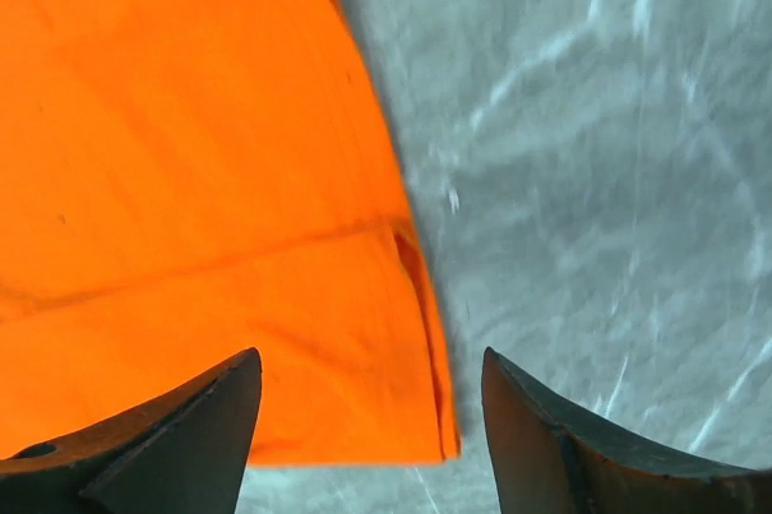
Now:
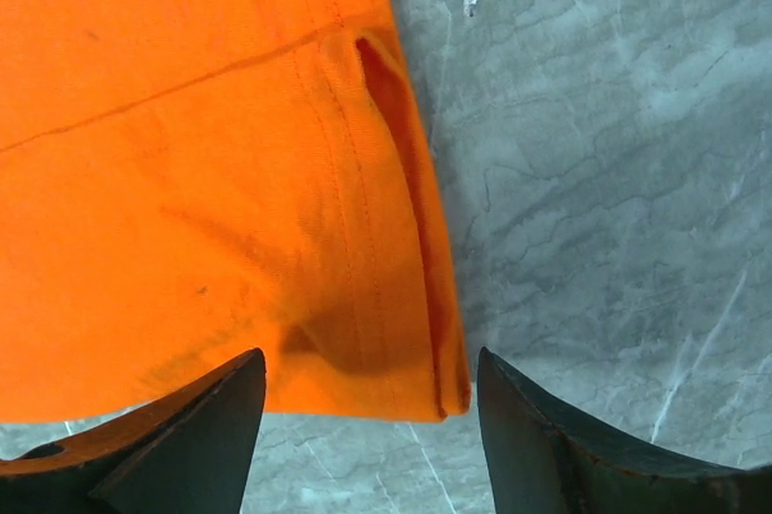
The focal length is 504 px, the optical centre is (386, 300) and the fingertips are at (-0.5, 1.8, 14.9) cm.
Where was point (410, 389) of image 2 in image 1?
[420, 439]
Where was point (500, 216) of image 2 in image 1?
[476, 325]
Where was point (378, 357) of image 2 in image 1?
[397, 418]
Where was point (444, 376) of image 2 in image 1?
[443, 433]
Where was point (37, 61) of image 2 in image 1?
[171, 227]
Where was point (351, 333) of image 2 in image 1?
[379, 403]
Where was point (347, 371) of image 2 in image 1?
[374, 429]
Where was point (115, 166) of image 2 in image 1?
[218, 294]
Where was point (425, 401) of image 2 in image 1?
[431, 447]
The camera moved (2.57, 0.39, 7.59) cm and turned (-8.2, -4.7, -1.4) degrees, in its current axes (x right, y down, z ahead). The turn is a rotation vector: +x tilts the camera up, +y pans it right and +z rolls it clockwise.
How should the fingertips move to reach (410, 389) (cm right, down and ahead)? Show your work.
Same point in image 1: (420, 439)
Lens distortion: small
With the camera's turn undone = (420, 439) rotated by (8.2, 4.7, 1.4) degrees = (458, 366)
Disparity in x = 458 - 410 = 48 px
Pixels from centre = 458 - 386 = 72 px
Depth = (focal length * move right - pixels from centre * move ahead) / disparity = (504 * 2.57 - 72 * 7.59) / 48 = (1295.28 - 546.48) / 48 = 748.8 / 48 = 15.6 cm
Right of the camera = (x - centre x) * depth / focal length = (410 - 386) * 15.6 / 504 = 0.7 cm
Down from the camera = (y - centre y) * depth / focal length = (389 - 300) * 15.6 / 504 = 2.8 cm
From the fingertips = (right, down, depth) - fingertips = (0.7, 2.8, 15.6) - (-0.5, 1.8, 14.9) = (1.2, 1.0, 0.7) cm
Between the fingers? maybe
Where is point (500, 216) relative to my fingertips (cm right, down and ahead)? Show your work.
Same point in image 1: (476, 325)
Lens distortion: small
With the camera's turn undone = (476, 325) rotated by (8.2, 4.7, 1.4) degrees = (520, 255)
Disparity in y = 255 - 216 = 39 px
Pixels from centre = 255 - 300 = -45 px
Depth = (focal length * move down - pixels from centre * move ahead) / disparity = (504 * 0.39 - (-45) * 7.59) / 39 = (196.56 - (-341.55)) / 39 = 538.11 / 39 = 13.8 cm
Right of the camera = (x - centre x) * depth / focal length = (500 - 386) * 13.8 / 504 = 3.1 cm
Down from the camera = (y - centre y) * depth / focal length = (216 - 300) * 13.8 / 504 = -2.3 cm
From the fingertips = (right, down, depth) - fingertips = (3.1, -2.3, 13.8) - (-0.5, 1.8, 14.9) = (3.6, -4.1, -1.1) cm
Between the fingers? no
